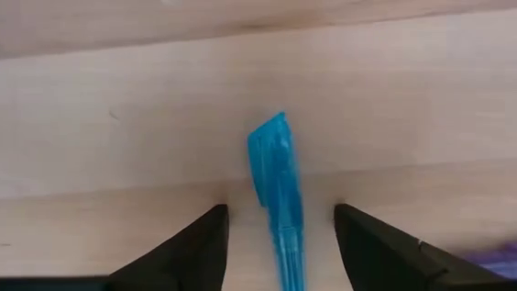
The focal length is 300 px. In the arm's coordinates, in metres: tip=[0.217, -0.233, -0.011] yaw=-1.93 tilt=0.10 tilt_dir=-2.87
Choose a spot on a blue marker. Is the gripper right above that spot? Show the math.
Blue marker: pixel (281, 220)
Going straight down, the gripper lands at: (285, 219)
Error right in the picture ≈ -0.003 m
Error up in the picture ≈ 0.004 m
Picture right, in the arm's axes = (cos(yaw), sin(yaw)) = (cos(-1.93), sin(-1.93)) = (-0.352, -0.936)
Picture up, in the arm's axes = (-sin(yaw), cos(yaw)) = (0.936, -0.352)
Move = error right × picture right + error up × picture up = -0.003 × (-0.352, -0.936) + 0.004 × (0.936, -0.352) = (0.005, 0.001) m
Target = tip + move = (0.217, -0.233) + (0.005, 0.001) = (0.222, -0.232) m
Length of the move = √(0.005² + 0.001²) = 0.005 m
Lined up (within 0.02 m)? 0.005 < 0.02, so yes
